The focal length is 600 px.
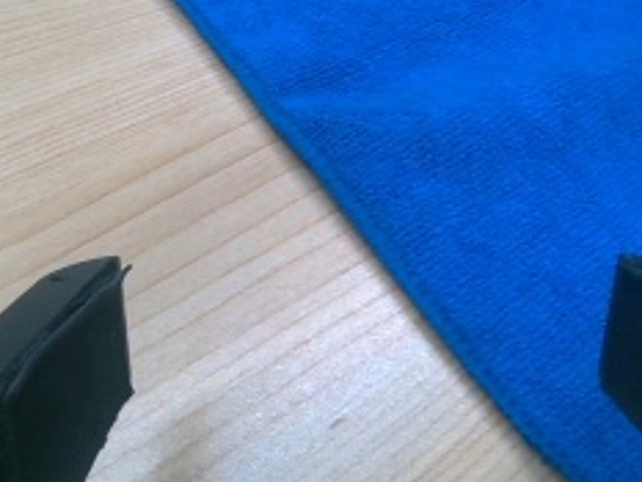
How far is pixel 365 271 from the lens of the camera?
0.15 meters

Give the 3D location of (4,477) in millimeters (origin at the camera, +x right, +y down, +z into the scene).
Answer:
(-34, 26, 63)

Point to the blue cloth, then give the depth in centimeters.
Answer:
(574, 130), 17.3 centimeters

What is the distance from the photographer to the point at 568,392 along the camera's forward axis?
13.3 centimetres

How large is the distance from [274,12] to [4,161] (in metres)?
0.10

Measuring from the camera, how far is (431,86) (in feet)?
0.59

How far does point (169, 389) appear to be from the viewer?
13.0 cm

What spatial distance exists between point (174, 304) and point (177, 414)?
0.03 metres

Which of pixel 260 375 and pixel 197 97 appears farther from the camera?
pixel 197 97

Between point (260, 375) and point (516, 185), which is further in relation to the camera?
point (516, 185)

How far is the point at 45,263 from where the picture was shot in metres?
0.14

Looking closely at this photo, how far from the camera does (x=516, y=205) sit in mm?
159

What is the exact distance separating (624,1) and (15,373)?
0.22 meters

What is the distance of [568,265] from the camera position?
0.15 m

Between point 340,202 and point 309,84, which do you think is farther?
point 309,84

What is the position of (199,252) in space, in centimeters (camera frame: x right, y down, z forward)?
(-3.0, 0.3, 14.8)

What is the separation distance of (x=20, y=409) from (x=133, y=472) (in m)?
0.06

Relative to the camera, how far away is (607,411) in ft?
0.43
